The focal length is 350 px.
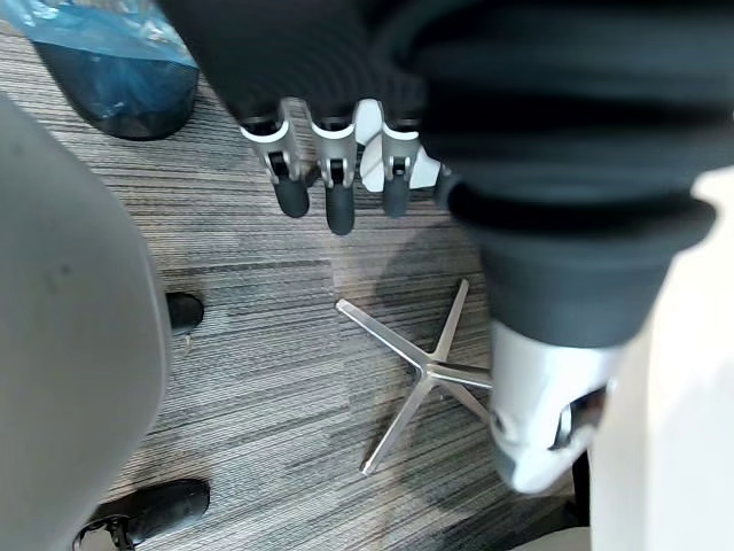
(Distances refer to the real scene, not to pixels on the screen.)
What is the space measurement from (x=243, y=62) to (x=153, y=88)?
0.49 meters

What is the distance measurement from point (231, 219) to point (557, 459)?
611mm

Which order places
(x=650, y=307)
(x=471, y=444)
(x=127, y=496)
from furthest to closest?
1. (x=471, y=444)
2. (x=127, y=496)
3. (x=650, y=307)

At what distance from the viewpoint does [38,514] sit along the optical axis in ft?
0.46

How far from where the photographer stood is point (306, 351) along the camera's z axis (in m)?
0.65

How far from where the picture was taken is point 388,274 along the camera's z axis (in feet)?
2.42

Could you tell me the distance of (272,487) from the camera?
60.0 cm

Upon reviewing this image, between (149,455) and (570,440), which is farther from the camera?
(149,455)

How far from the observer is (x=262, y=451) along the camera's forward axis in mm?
596

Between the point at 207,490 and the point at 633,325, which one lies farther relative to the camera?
the point at 207,490

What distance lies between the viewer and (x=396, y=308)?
739mm

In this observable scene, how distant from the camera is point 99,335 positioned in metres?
0.17

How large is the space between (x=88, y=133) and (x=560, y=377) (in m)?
0.68

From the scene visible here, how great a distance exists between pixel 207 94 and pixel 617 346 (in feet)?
2.31

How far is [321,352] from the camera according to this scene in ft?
2.16

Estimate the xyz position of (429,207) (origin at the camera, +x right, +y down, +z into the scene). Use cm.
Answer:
(11.9, -18.0, 80.6)

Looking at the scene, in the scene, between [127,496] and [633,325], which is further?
[127,496]

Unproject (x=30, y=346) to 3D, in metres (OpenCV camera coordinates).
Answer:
(-0.142, 0.025, 0.142)

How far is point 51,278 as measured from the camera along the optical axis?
0.504 feet

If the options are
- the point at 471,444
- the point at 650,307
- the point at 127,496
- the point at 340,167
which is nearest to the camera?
the point at 650,307

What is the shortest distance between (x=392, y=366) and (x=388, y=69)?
2.285ft

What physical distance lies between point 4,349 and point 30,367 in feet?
0.04

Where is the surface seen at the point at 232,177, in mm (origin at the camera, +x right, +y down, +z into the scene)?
(-252, -186, 603)
